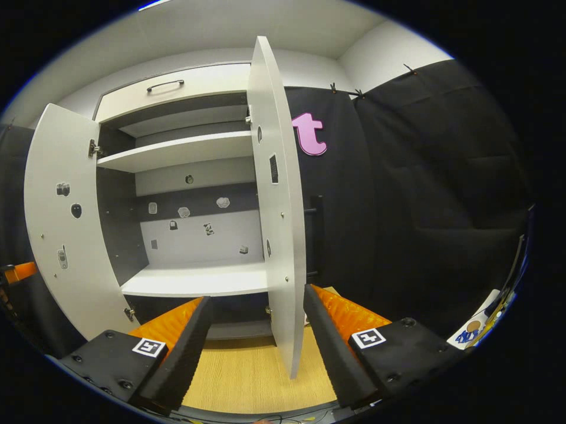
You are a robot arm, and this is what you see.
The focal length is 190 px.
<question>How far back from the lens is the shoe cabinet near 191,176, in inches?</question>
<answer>10.0 inches.</answer>
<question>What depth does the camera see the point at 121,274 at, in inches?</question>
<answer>6.4 inches.</answer>
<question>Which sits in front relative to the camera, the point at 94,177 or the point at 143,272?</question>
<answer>The point at 94,177.</answer>
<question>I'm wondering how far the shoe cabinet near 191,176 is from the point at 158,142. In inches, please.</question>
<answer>3.6 inches.</answer>
